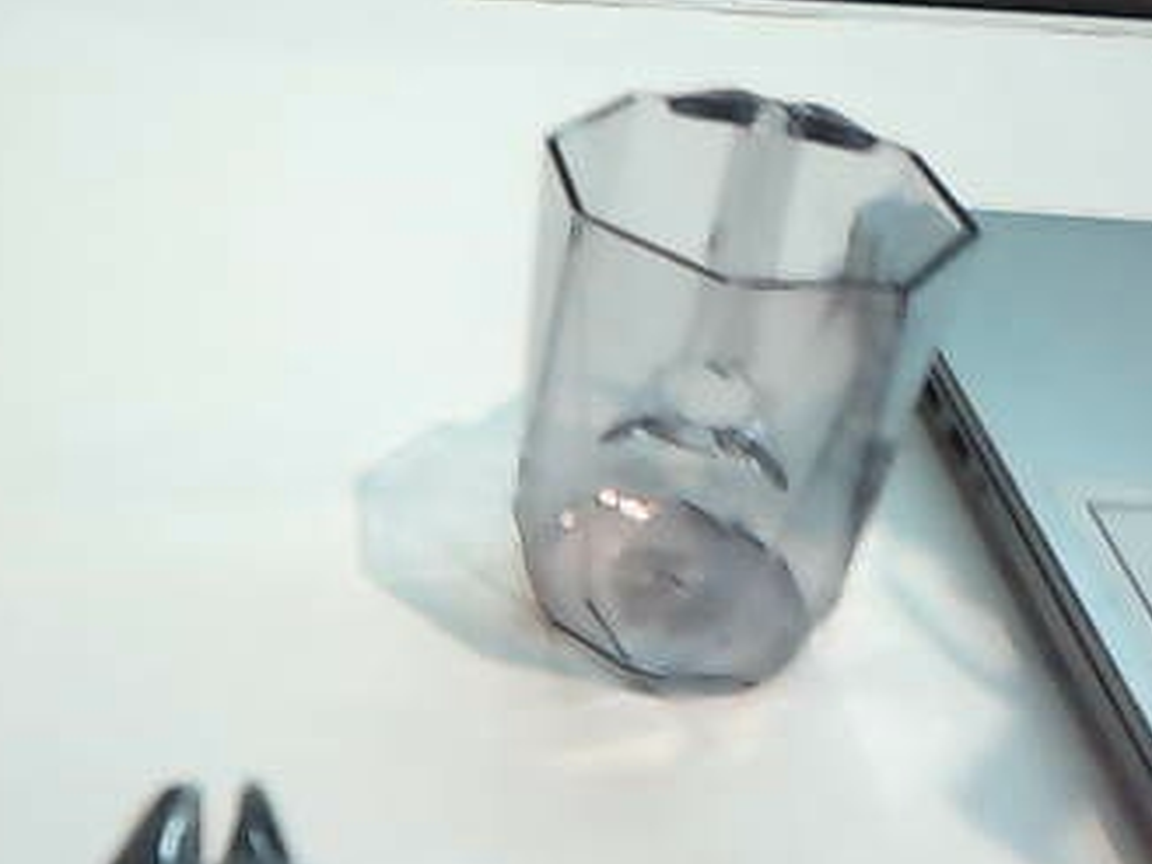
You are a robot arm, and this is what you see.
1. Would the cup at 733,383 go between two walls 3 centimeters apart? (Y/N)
N
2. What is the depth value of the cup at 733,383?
Its depth is about 28.7 centimeters.
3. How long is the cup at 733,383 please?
I'd put the cup at 733,383 at 12.3 centimeters.
